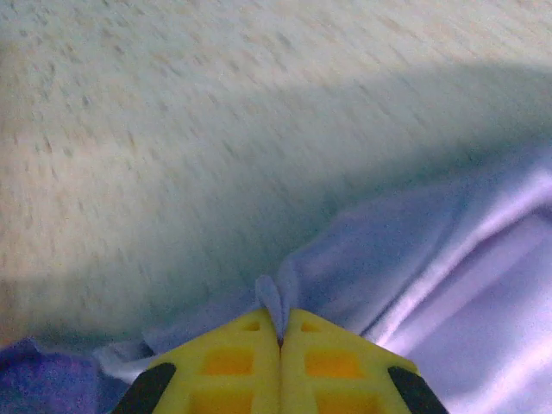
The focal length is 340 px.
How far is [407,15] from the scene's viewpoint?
6.33 inches

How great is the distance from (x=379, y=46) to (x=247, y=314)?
0.14 metres

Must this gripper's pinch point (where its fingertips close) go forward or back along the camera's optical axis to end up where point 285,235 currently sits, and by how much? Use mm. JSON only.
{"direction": "forward", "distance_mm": 80}

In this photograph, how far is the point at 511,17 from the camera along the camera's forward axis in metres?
0.16

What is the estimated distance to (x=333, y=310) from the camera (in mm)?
144

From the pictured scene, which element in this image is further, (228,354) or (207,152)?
(207,152)

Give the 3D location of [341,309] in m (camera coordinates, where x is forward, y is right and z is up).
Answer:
(0.143, 0.028, -0.044)

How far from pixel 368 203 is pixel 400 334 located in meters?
0.06

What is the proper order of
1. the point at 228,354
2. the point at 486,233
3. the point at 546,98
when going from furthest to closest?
1. the point at 546,98
2. the point at 486,233
3. the point at 228,354

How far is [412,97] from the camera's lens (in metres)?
0.17

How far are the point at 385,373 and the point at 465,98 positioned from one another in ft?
0.52

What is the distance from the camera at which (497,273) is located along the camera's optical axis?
153 millimetres

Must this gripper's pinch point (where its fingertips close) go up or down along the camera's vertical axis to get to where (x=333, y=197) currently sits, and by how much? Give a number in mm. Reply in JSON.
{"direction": "up", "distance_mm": 39}

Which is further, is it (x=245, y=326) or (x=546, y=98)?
(x=546, y=98)

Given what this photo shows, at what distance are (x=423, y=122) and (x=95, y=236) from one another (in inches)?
6.90

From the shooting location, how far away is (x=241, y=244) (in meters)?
0.17

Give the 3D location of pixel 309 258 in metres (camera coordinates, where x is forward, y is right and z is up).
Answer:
(0.155, 0.015, -0.024)

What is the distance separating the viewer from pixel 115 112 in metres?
0.16

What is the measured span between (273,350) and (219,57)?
13.7 centimetres

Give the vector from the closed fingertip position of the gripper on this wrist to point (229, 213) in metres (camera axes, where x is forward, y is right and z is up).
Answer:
(0.077, -0.025, 0.031)

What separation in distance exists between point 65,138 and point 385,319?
16.9cm

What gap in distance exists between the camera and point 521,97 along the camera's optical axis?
0.17 m

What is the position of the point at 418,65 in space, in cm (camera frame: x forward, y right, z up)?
(16.5, 7.1, 6.9)

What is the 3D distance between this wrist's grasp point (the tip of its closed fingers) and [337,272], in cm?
6.3

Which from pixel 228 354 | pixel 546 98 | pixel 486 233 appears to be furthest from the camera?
pixel 546 98

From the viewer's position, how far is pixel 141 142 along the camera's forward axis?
162 millimetres
